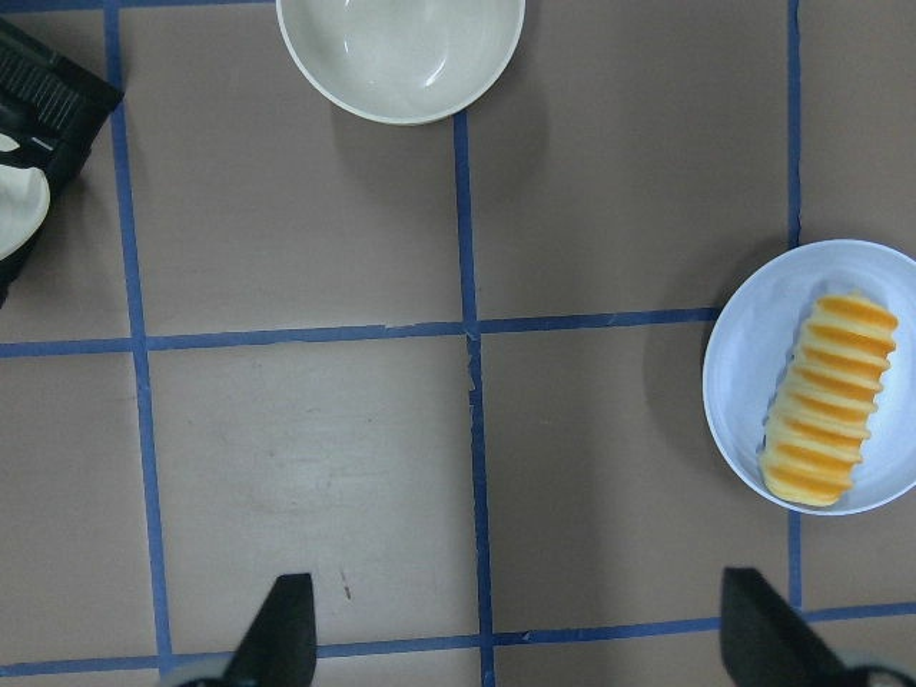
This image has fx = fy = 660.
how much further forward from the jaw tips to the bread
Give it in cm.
30.5
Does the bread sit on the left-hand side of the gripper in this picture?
nope
